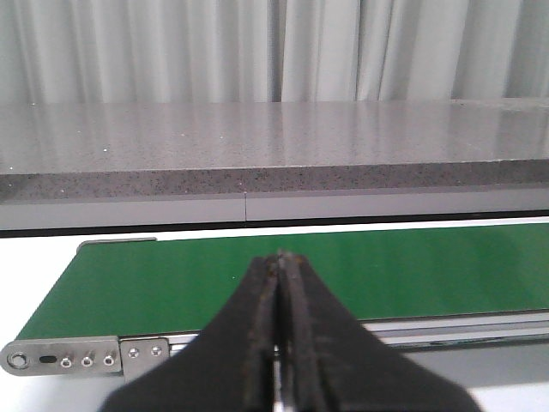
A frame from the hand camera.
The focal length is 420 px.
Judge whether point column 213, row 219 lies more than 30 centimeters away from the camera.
Yes.
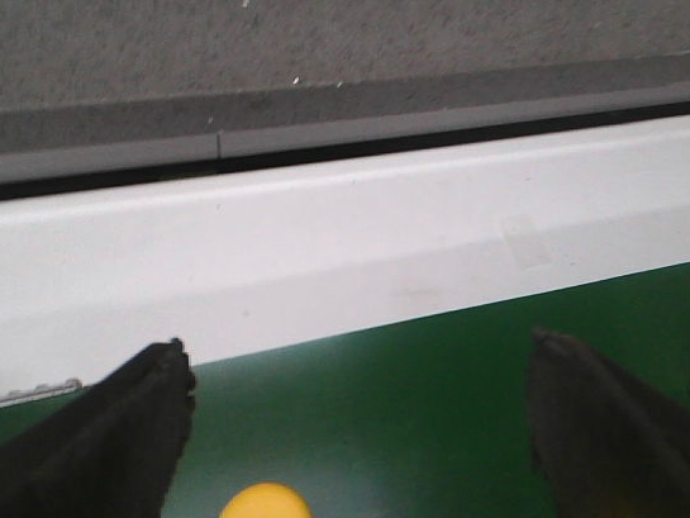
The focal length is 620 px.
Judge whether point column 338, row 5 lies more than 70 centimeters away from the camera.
No.
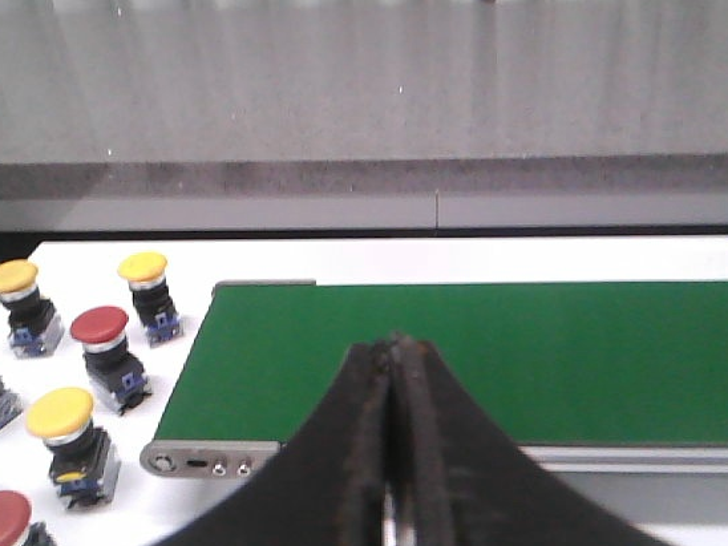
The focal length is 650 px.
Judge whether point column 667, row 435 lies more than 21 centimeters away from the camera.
Yes.
